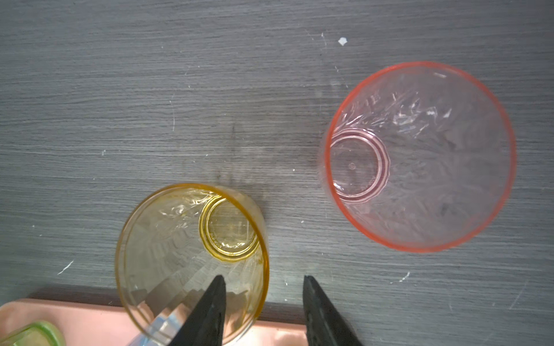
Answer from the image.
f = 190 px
Range to pixel (293, 80)? I need it in centimetres. Leave out the unit.
Answer: 18.6
In this picture, how far from the camera is pixel (428, 267)? I need it in centimetres. Leave out the unit.
Answer: 17.4
Depth check: which is nearer the camera, pixel (411, 28) or pixel (112, 179)?
Answer: pixel (411, 28)
Depth of pixel (376, 283) from the viewer? I need it in centimetres. Leave out the unit.
Answer: 17.8
How much distance lies between pixel (293, 80) and pixel (169, 127), point to point? I need it in centimetres. Leave out the unit.
Answer: 13.1
camera to pixel (169, 127) distance pls
I need it in centimetres. Leave out the unit.
Answer: 19.7
